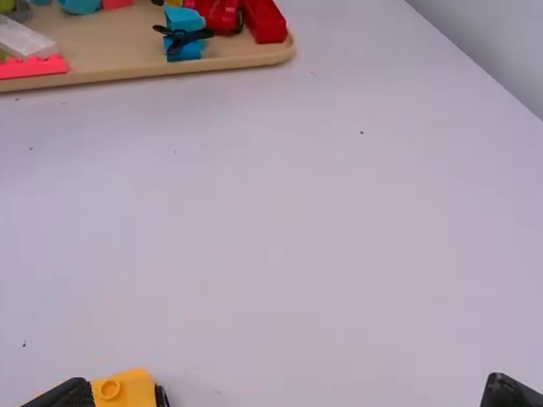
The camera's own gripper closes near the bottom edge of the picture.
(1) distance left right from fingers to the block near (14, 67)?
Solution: 230 millimetres to the left.
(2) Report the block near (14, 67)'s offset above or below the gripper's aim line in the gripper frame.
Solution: 66 millimetres up.
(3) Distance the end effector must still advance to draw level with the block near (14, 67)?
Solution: 299 millimetres.
